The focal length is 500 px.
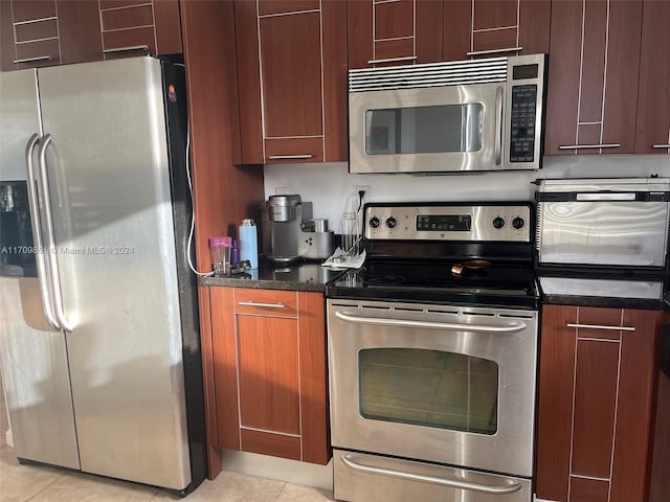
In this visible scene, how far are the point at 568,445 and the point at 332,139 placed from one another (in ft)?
4.89

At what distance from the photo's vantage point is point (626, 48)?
5.99 ft

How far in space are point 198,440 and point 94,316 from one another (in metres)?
0.69

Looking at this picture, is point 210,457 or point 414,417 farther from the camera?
point 210,457

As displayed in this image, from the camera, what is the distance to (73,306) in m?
2.08

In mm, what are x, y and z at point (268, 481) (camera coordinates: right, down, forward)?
(-297, 1032, 2234)

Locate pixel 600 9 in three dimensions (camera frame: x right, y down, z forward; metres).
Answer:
(0.97, -0.88, 1.83)

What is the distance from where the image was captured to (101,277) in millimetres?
2021

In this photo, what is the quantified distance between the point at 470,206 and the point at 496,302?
63 centimetres

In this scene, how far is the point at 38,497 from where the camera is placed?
2.15 meters

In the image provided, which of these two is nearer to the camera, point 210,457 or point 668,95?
point 668,95

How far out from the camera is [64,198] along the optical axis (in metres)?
2.00

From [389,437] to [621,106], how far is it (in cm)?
152

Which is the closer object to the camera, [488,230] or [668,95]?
[668,95]

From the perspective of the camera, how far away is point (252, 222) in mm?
2326

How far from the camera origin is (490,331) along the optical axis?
1.69 m

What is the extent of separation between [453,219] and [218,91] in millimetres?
1176

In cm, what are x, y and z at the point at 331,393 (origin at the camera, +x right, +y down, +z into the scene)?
(-1, 56, 196)

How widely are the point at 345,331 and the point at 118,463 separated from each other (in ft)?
3.87

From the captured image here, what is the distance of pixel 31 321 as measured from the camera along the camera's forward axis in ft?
7.11

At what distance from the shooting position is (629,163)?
6.87ft
